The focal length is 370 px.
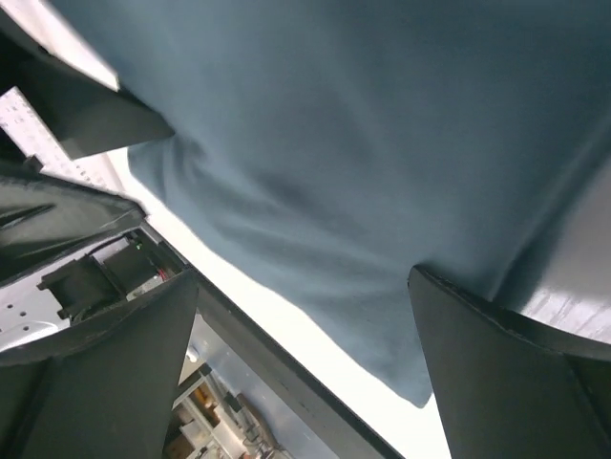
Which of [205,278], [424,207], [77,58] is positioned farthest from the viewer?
[205,278]

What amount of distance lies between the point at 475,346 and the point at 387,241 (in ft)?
0.22

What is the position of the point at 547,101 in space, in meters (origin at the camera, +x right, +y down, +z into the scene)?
(0.058, -0.031, 0.089)

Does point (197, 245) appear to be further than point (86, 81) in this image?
Yes

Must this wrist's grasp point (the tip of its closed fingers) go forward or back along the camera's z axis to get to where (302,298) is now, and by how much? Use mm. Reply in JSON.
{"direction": "forward", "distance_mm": 86}

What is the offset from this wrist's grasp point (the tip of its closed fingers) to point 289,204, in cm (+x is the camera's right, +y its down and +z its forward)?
(-0.7, -3.2, 4.1)

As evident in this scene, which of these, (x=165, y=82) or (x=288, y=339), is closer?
(x=165, y=82)

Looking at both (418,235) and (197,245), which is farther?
(197,245)

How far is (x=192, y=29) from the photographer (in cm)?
17.2

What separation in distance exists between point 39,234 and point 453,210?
175mm

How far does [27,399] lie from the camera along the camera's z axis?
0.191 feet

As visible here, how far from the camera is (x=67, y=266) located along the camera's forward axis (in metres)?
0.49

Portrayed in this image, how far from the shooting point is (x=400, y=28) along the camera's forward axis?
0.10 metres

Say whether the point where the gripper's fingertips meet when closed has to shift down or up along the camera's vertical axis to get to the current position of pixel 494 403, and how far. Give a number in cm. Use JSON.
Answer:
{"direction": "down", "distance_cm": 2.2}

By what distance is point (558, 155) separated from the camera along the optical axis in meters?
0.09

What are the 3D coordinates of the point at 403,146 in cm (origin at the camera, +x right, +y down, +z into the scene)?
(3.3, -2.9, 12.5)

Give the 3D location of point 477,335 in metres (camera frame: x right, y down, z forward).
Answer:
(0.043, 0.026, 0.092)

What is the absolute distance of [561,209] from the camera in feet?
0.33

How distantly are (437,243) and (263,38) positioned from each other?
0.10 metres

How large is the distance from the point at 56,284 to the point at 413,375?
465mm

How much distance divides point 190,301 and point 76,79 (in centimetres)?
17.0

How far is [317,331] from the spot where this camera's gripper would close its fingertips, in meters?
0.14

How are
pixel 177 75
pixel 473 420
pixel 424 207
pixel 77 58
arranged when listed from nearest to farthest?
pixel 473 420, pixel 424 207, pixel 177 75, pixel 77 58

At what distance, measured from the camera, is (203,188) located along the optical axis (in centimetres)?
24.5

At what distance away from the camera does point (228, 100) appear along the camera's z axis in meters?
0.18

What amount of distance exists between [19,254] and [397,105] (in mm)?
168

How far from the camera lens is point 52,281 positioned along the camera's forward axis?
470 mm
